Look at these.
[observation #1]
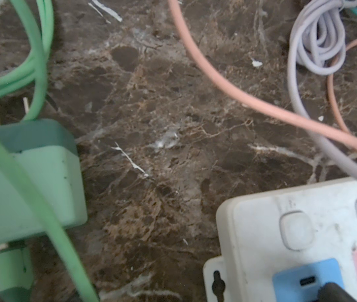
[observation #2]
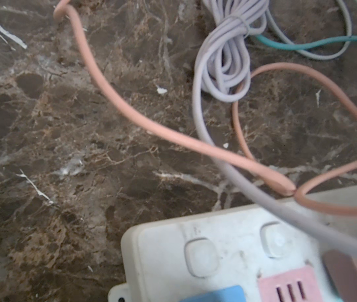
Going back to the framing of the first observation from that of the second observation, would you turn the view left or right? left
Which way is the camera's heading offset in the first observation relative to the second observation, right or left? left
